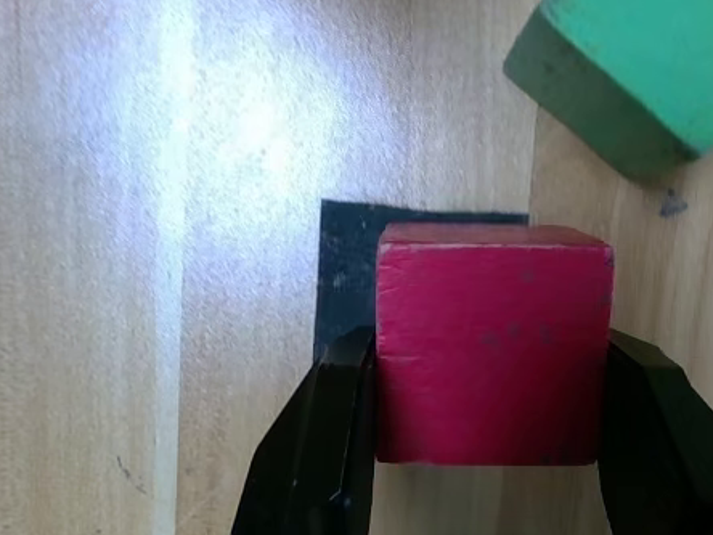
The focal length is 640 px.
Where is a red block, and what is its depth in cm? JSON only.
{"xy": [493, 343], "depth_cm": 11.1}
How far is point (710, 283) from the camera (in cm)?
15.7
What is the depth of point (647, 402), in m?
0.100
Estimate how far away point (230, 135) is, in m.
0.149
